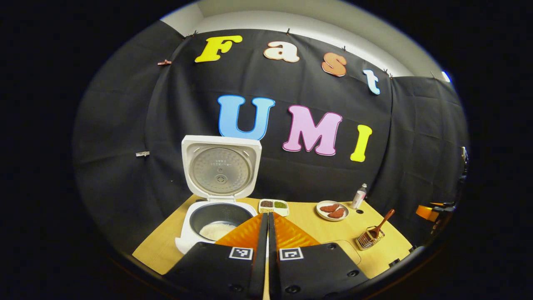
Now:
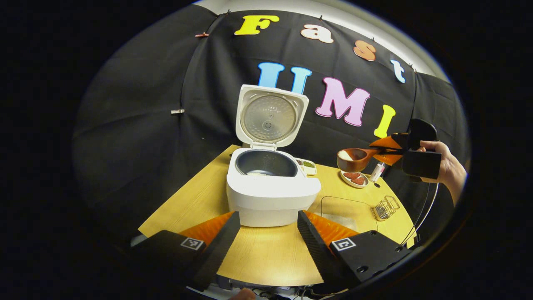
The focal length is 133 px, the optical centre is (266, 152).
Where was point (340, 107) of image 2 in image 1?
[309, 138]
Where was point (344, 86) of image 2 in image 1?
[312, 113]
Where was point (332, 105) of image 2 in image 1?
[300, 137]
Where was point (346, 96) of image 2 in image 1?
[315, 125]
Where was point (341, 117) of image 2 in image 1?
[311, 149]
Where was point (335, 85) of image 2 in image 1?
[302, 113]
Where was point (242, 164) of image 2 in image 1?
[196, 221]
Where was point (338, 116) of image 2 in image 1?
[308, 149]
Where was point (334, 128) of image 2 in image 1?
[306, 162]
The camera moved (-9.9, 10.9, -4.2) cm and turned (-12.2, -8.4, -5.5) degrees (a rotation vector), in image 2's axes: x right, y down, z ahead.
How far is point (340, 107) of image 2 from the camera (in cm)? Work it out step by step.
Match in image 1: (309, 138)
Lens distortion: too large to triangulate
Estimated depth ~ 71.7 cm
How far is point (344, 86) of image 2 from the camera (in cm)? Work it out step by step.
Match in image 1: (312, 113)
Lens distortion: too large to triangulate
Estimated depth ~ 65.0 cm
